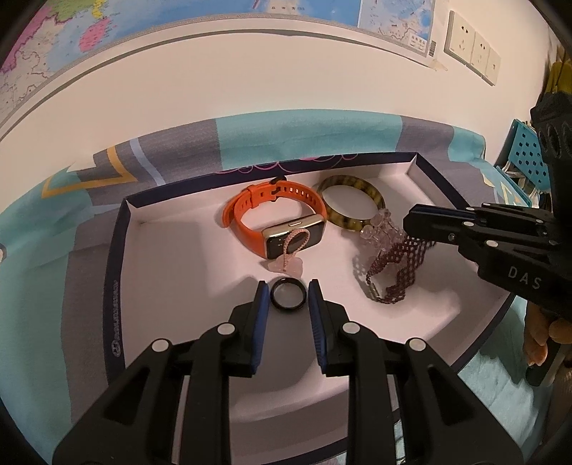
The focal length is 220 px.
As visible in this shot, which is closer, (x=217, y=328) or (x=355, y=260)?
(x=217, y=328)

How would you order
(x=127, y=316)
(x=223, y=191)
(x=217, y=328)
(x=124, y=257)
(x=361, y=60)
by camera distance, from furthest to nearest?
(x=361, y=60), (x=223, y=191), (x=124, y=257), (x=127, y=316), (x=217, y=328)

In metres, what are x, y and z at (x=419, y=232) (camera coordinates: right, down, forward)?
(0.091, 0.001, 0.133)

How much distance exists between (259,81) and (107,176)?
19.3 cm

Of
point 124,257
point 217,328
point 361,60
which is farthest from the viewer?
point 361,60

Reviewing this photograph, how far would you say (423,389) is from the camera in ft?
0.142

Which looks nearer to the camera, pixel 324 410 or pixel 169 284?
pixel 324 410

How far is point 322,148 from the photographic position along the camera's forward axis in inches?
9.87

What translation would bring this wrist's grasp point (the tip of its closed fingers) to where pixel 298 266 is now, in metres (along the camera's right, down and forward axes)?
(0.007, -0.012, 0.010)

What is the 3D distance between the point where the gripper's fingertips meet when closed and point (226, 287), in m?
0.038

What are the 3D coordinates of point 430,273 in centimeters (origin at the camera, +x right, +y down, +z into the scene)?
(11.6, 3.4, 14.8)

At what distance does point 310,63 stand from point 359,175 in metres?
0.137

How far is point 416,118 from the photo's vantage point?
0.284 m

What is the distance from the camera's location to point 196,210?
0.168 meters

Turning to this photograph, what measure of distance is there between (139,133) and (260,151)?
13.8 cm

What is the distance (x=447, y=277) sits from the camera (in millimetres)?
147

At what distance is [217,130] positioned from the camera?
0.645ft

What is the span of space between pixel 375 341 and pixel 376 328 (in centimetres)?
6.0

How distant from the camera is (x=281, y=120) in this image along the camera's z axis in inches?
8.52

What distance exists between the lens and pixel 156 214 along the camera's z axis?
156 millimetres

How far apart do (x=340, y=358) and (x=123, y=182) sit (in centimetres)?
25.3

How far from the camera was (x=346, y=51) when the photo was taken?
184 millimetres

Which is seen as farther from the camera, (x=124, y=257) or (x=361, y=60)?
(x=361, y=60)

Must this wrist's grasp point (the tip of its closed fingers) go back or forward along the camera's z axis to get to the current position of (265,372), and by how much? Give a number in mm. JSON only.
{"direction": "back", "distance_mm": 29}

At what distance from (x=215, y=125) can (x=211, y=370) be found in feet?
0.693

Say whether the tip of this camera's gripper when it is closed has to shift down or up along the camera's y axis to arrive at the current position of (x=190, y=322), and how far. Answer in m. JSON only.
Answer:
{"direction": "down", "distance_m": 0.020}

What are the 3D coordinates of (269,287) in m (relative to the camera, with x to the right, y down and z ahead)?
(-0.011, 0.035, 0.135)
